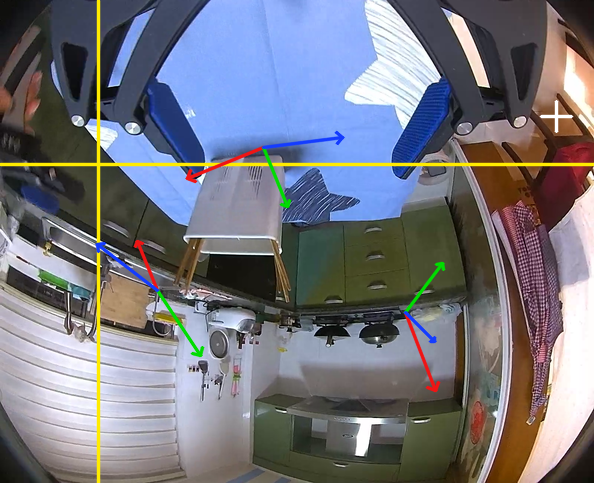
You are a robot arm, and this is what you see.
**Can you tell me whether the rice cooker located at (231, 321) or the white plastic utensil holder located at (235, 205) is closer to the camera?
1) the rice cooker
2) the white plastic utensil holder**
2

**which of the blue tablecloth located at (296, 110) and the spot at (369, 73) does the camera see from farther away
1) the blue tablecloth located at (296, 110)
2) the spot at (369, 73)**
1

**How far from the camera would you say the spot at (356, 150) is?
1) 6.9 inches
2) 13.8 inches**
2

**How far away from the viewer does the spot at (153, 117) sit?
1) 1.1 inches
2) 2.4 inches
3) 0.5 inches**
2

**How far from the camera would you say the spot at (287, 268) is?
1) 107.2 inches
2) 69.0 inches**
2

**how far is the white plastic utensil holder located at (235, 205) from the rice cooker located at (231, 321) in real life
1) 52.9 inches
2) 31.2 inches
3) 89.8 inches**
1

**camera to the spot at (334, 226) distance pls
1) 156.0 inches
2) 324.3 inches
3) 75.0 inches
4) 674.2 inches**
3

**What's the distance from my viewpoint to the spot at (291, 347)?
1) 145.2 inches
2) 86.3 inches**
2

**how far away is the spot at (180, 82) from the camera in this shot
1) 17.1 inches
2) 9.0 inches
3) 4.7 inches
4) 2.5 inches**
2

